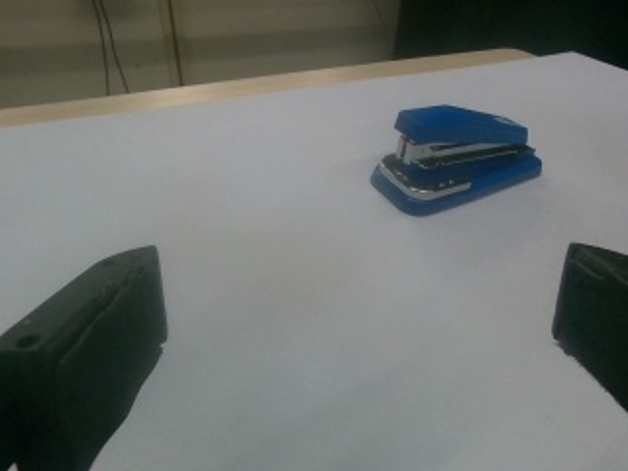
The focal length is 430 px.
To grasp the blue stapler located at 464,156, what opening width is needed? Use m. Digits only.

0.067

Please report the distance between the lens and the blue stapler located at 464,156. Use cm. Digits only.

29.4

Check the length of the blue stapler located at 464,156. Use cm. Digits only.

11.7

